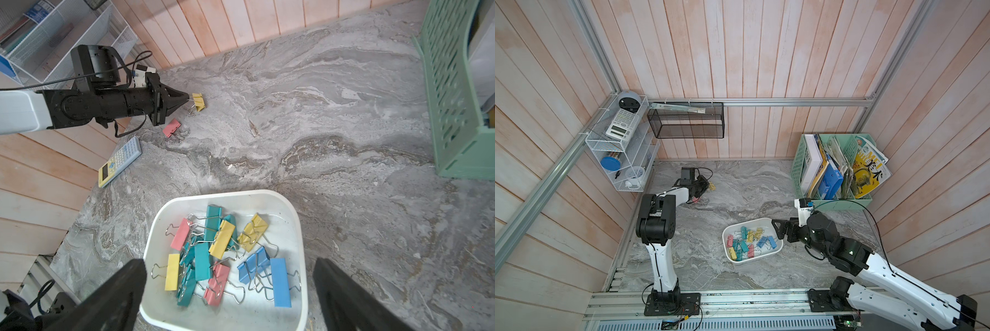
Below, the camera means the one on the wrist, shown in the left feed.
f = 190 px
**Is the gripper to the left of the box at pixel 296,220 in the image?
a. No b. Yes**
b

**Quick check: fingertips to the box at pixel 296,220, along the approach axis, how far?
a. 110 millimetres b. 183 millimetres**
a

